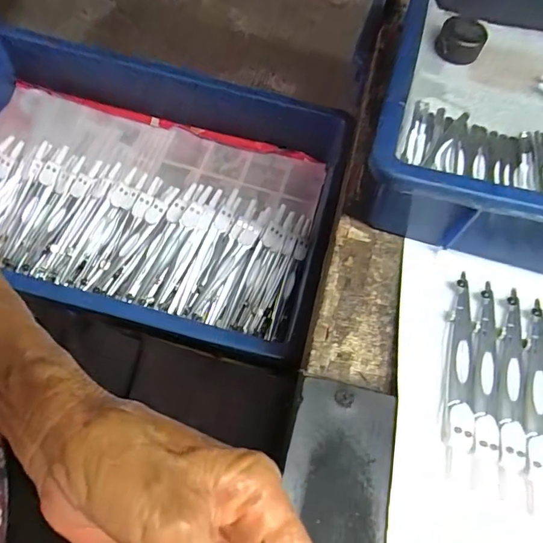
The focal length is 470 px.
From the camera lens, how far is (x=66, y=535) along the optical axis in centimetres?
17.0

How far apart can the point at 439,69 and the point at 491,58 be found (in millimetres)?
54

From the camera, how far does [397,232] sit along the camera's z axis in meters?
0.315

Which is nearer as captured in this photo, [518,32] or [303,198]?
[518,32]

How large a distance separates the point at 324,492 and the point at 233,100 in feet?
1.402

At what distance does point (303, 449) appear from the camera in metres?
0.237

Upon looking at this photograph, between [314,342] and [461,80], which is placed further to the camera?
[461,80]

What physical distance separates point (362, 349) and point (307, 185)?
0.295m

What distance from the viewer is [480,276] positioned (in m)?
0.308

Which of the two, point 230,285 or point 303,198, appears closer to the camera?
point 230,285

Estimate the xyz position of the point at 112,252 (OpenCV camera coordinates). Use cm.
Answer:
(-14.9, -1.8, 43.9)

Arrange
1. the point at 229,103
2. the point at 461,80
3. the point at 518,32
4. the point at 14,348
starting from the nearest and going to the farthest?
1. the point at 14,348
2. the point at 461,80
3. the point at 518,32
4. the point at 229,103

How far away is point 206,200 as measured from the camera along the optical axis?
16.84 inches

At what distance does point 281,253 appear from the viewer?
43.5 cm

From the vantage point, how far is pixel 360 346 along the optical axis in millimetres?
281

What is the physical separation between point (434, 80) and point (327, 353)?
25.0 cm

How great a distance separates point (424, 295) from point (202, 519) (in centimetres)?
20.0

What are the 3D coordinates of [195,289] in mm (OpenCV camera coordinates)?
(-69, 16, 425)

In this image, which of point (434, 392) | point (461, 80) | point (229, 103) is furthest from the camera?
point (229, 103)

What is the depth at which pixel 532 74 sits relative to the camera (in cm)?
39.9

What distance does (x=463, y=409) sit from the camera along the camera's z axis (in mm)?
259

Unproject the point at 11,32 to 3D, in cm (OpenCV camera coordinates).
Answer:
(-31.5, -29.0, 56.7)

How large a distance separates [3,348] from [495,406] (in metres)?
0.252
